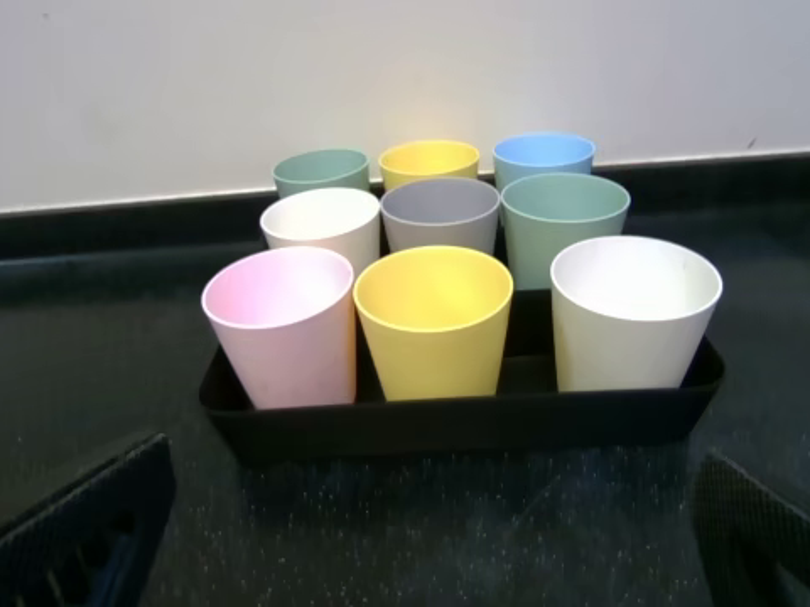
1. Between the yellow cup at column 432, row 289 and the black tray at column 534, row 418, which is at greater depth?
the yellow cup
